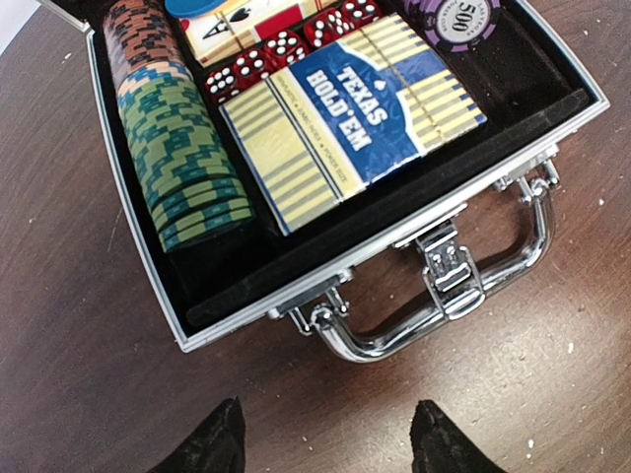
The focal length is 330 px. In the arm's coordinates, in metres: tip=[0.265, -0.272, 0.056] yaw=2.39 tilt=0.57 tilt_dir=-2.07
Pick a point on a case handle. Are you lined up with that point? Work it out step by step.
Case handle: at (458, 288)
Going straight down, the gripper lands at: (343, 379)
Gap right in the image ≈ 0.045 m
Gap up in the image ≈ 0.040 m
Image right, in the arm's axes = (cos(yaw), sin(yaw)) = (cos(2.39), sin(2.39)) = (-0.731, 0.683)
Image up, in the arm's axes = (-sin(yaw), cos(yaw)) = (-0.683, -0.731)
Move = gap right * image right + gap up * image up = 0.045 * (-0.731, 0.683) + 0.040 * (-0.683, -0.731) = (-0.060, 0.001) m
Target = tip + move = (0.265, -0.272) + (-0.060, 0.001) = (0.205, -0.271) m
Length of the move = sqrt((-0.060)^2 + 0.001^2) = 0.060 m
Lined up (within 0.02 m)? 0.060 >= 0.02, so no
